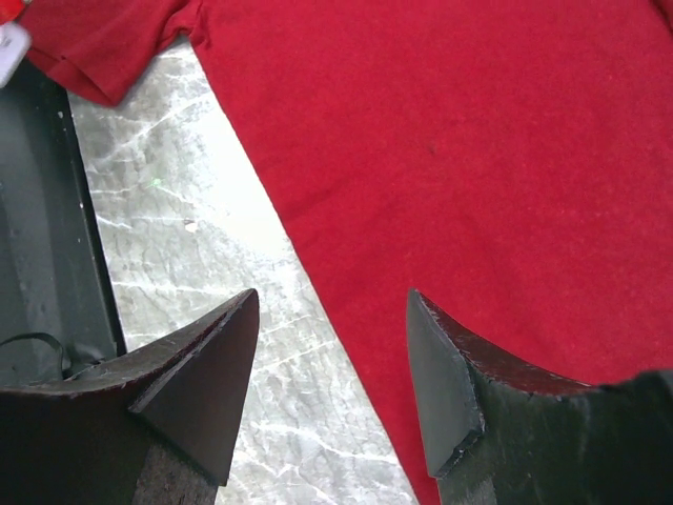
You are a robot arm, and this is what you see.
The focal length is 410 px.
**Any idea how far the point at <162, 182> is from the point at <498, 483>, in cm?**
30.9 centimeters

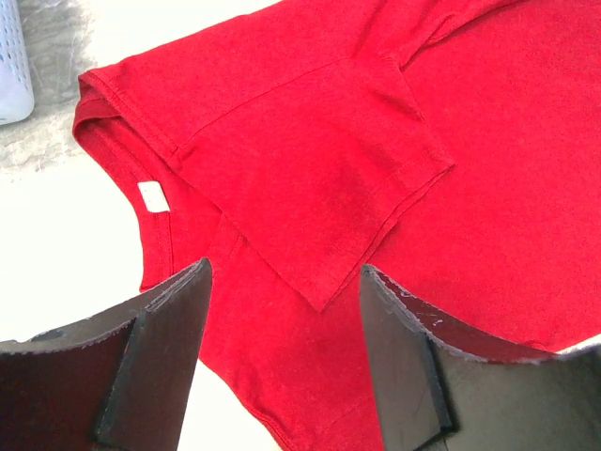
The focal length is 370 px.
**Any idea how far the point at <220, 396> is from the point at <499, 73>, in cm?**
36.9 centimeters

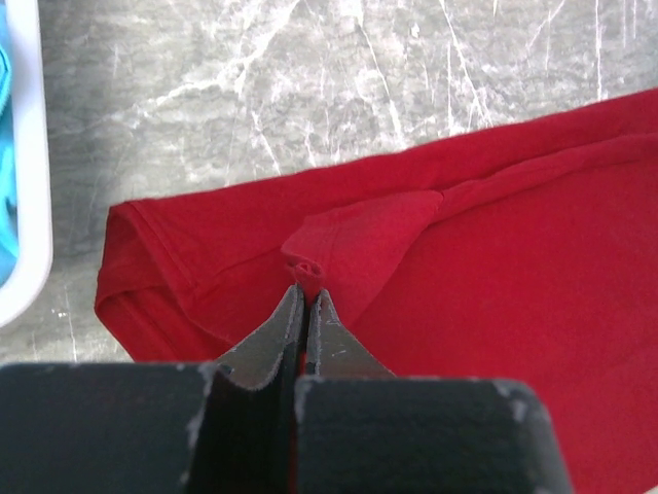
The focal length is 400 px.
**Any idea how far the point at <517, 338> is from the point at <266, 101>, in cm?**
31.1 centimeters

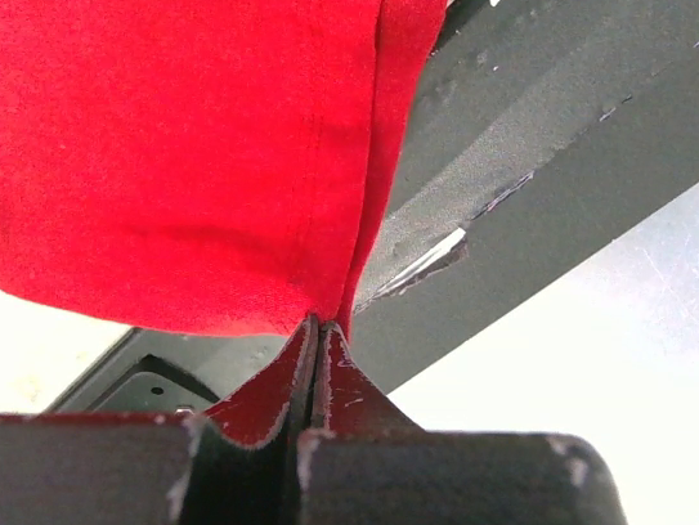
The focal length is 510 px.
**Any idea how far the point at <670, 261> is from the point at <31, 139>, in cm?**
26.9 centimeters

